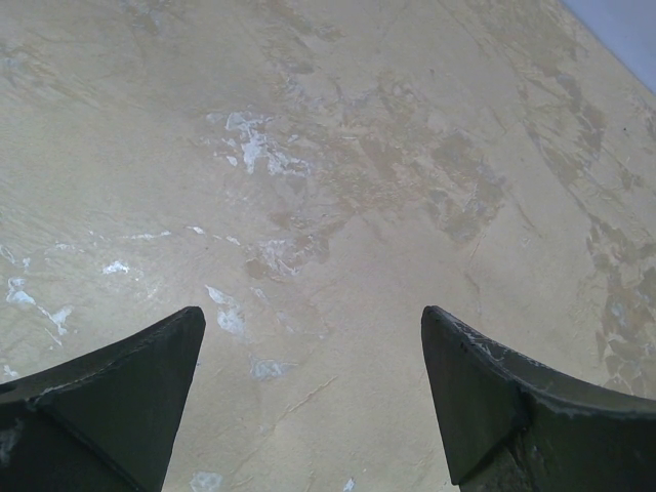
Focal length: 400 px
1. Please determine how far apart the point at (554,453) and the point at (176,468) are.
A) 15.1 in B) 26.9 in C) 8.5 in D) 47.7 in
C
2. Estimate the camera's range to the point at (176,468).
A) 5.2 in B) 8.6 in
B
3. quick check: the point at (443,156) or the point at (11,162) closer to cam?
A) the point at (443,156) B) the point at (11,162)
B
